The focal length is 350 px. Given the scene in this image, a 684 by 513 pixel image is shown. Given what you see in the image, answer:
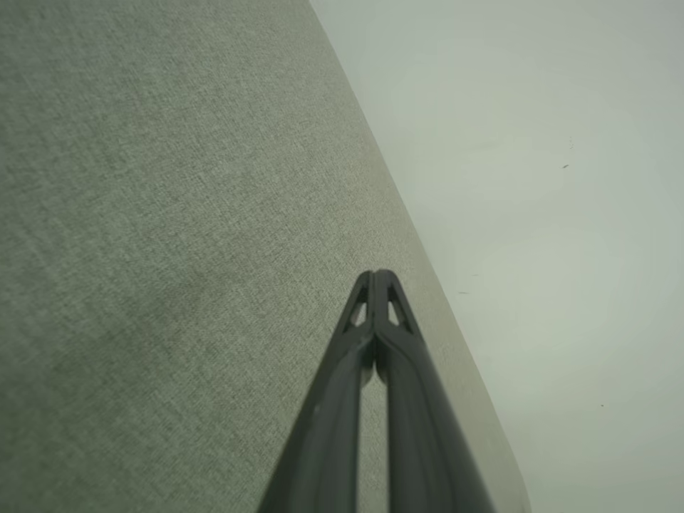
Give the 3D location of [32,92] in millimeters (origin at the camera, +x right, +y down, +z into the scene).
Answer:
(-103, -55, 116)

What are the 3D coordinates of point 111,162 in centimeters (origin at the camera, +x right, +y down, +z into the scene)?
(-8.4, -3.4, 13.0)

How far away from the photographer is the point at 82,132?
0.125 metres

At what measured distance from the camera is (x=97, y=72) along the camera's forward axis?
13.4 cm

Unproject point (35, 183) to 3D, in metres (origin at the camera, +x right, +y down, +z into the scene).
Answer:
(-0.096, -0.023, 0.111)

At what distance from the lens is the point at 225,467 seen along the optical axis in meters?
0.138

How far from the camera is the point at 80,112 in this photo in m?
0.126

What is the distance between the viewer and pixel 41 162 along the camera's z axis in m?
0.114

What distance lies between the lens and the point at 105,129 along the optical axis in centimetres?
13.1

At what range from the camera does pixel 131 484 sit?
0.111m

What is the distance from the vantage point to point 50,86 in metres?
0.120

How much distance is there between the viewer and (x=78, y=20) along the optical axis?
5.21 inches
